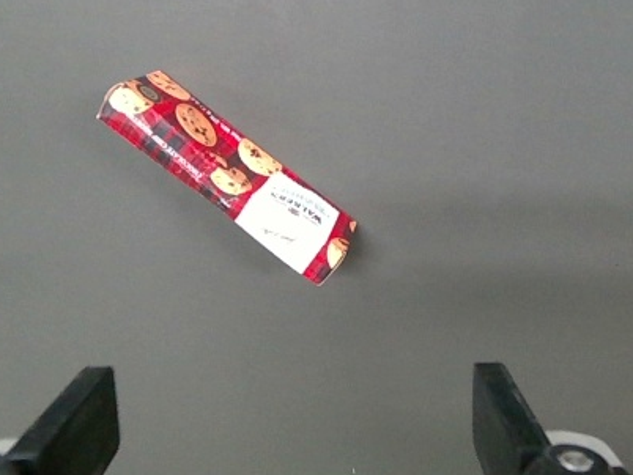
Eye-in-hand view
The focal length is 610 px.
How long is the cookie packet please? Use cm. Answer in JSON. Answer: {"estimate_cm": 25.0}
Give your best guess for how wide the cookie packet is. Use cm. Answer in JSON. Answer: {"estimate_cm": 6.4}
